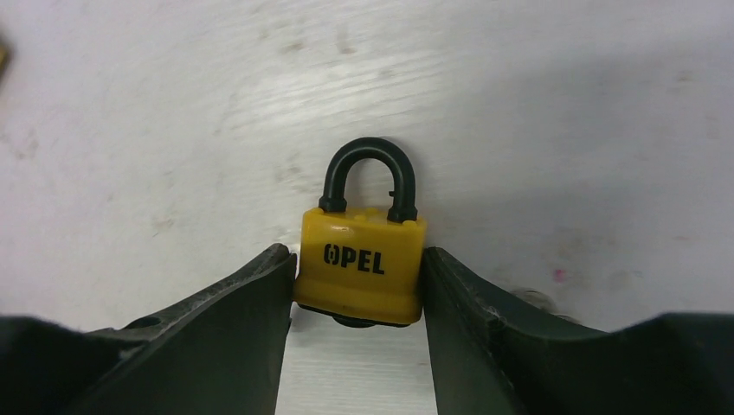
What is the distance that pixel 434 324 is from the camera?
12.3cm

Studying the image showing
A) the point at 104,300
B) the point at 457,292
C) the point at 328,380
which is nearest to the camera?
the point at 457,292

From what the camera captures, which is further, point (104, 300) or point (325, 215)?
point (104, 300)

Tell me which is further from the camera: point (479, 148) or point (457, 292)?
point (479, 148)

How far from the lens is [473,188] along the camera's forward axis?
0.141 metres

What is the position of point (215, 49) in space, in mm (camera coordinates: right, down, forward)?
(-61, -64, 151)

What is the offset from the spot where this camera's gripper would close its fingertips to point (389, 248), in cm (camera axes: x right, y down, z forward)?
(1.2, -0.4, -2.2)

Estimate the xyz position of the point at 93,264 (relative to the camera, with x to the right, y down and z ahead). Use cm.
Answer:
(-14.4, 3.1, 19.8)

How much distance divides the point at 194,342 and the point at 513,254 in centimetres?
11.8

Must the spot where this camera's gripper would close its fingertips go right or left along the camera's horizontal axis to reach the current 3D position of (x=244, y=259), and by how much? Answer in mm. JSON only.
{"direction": "left", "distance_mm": 52}

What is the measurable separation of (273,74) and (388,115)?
0.049m

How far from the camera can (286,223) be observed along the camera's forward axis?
0.537 ft

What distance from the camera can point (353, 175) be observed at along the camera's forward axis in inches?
5.94

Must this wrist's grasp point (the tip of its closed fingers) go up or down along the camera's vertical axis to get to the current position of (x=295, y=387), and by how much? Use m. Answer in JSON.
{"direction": "down", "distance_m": 0.072}

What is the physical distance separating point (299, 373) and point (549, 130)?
0.505 feet

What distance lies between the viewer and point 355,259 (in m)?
0.130

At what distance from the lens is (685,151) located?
12.2 centimetres

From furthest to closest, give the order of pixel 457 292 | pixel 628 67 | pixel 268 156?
pixel 268 156, pixel 628 67, pixel 457 292

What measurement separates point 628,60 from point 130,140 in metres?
0.201

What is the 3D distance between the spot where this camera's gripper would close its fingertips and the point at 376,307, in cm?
2.7

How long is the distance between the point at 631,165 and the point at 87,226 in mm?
244

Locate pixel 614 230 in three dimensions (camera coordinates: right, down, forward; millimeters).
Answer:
(89, 8, 133)

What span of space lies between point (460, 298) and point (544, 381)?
0.128 ft

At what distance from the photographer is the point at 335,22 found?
0.138 metres

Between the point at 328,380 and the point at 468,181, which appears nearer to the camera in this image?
the point at 468,181

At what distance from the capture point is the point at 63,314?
213 mm

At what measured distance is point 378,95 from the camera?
14.1 cm
